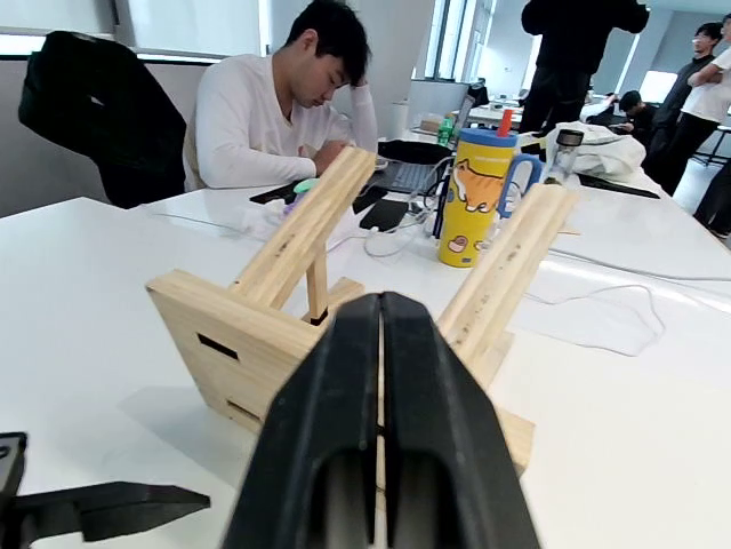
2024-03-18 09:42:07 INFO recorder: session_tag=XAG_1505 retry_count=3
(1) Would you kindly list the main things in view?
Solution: There is a wooden structure, a tumbler with a cat picture, a laptop, cables, a bottle, a white table, black gripper fingers and several people.
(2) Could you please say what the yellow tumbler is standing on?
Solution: The yellow tumbler is on the white table.
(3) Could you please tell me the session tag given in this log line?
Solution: XAG_1505
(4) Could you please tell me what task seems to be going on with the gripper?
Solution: Handling or assembling a wooden structure
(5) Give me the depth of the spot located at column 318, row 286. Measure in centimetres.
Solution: 32.4 centimetres
